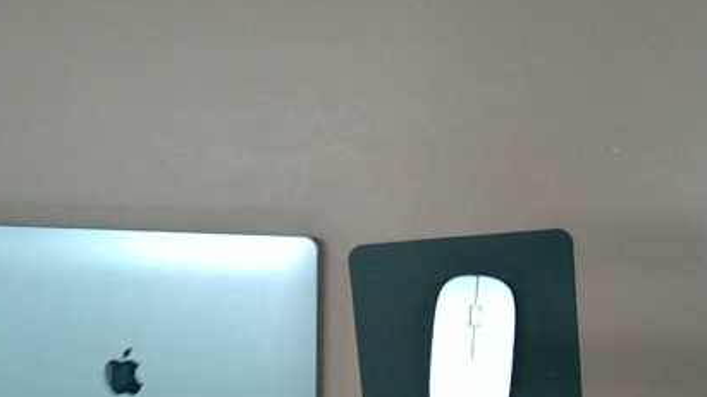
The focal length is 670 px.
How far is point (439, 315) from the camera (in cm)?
48.3
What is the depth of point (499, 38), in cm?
46.8
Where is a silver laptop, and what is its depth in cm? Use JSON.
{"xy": [117, 363], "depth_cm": 50.7}
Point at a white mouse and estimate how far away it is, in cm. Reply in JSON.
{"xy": [477, 311], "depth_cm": 47.9}
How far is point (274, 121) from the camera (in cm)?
48.6
